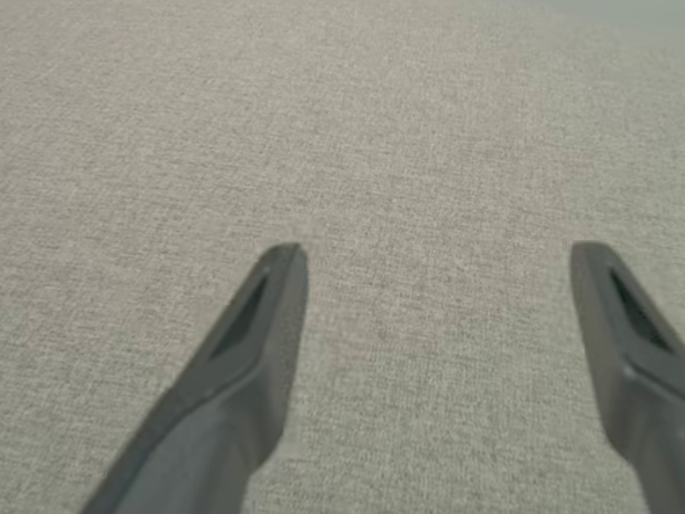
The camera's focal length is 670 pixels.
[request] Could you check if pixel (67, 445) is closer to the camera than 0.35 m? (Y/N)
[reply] Y
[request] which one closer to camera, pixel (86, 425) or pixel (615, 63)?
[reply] pixel (86, 425)
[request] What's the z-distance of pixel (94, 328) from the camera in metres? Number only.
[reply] 0.219
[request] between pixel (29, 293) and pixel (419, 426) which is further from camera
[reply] pixel (29, 293)
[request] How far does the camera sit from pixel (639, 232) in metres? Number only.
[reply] 0.243
